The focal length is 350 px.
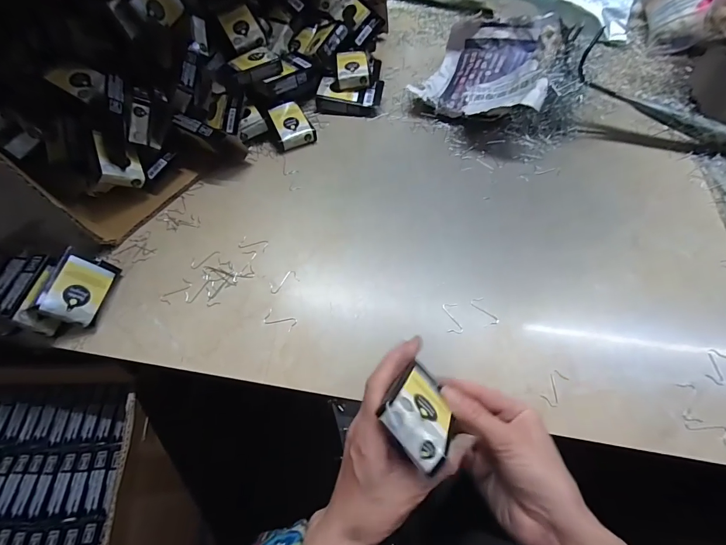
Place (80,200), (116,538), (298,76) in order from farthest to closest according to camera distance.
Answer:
(298,76) → (80,200) → (116,538)

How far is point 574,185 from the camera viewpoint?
0.465m

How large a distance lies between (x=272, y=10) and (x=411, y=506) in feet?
2.254

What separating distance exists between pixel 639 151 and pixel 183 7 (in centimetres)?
67.2

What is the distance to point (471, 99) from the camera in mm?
501

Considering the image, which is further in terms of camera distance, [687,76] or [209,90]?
[687,76]

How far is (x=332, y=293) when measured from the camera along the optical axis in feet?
1.312

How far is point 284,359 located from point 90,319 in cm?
21.4

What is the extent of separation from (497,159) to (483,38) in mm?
222

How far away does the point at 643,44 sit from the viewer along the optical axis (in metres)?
0.606

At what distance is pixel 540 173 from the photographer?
475mm

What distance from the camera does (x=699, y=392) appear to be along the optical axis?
1.106ft

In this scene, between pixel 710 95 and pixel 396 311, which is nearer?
pixel 396 311

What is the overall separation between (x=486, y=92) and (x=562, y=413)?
1.398 feet

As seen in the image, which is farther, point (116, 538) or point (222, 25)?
point (222, 25)

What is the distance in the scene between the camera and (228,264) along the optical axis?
42.1 cm

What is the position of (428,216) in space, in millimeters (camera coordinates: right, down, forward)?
(84, -71, 444)

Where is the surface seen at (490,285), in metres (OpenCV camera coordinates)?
(0.145, 0.015, 0.398)

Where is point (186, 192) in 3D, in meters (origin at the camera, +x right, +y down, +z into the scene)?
(-0.240, -0.108, 0.475)

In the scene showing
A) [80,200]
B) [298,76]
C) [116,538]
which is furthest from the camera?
[298,76]

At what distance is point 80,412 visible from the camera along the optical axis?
44.8 cm

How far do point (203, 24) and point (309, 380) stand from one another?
48.9 cm

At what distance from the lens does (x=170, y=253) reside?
43.3cm
